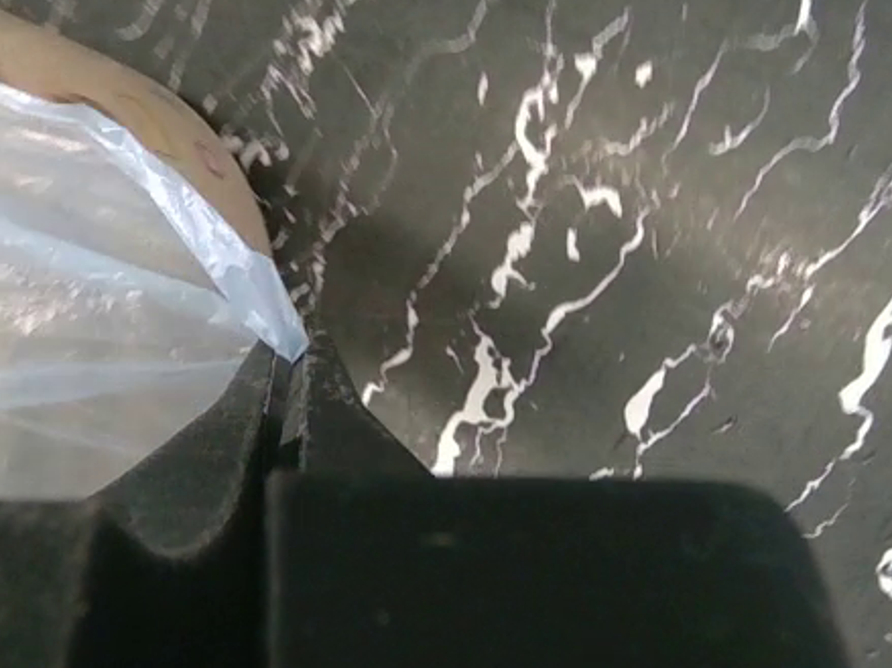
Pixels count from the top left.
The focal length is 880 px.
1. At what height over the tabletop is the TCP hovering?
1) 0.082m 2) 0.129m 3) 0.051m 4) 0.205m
4)
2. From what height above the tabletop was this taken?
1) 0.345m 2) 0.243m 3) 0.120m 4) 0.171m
1)
